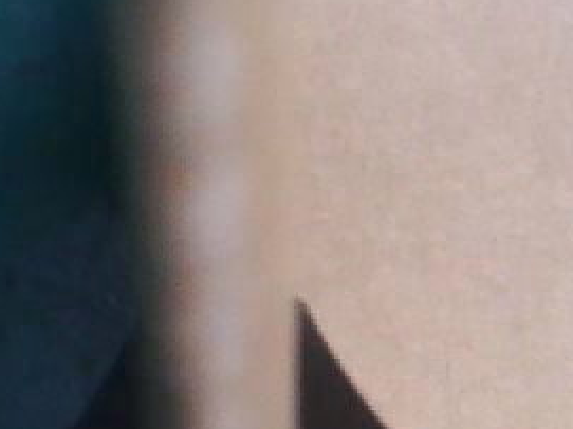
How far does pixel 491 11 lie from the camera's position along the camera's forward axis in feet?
0.601

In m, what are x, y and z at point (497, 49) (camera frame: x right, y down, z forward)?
(0.037, -0.029, 0.186)

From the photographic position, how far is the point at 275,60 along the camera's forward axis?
182 mm

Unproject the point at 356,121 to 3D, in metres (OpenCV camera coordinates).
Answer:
(0.013, -0.017, 0.188)

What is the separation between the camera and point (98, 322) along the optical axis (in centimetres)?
18.7

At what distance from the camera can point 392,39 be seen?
0.183 m

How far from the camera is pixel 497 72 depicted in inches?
7.38

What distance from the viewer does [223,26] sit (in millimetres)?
179

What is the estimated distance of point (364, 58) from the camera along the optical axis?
18.3 cm

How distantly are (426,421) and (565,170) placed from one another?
2.14 inches

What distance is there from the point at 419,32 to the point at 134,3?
0.050 m

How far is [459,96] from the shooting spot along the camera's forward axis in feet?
0.617

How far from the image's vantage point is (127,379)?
9.8cm

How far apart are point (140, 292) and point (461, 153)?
63 mm

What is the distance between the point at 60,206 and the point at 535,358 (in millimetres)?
95

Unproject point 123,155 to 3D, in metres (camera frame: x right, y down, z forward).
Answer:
(-0.029, -0.010, 0.185)

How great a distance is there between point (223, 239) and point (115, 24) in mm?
44

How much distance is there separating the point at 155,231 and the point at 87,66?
0.033m
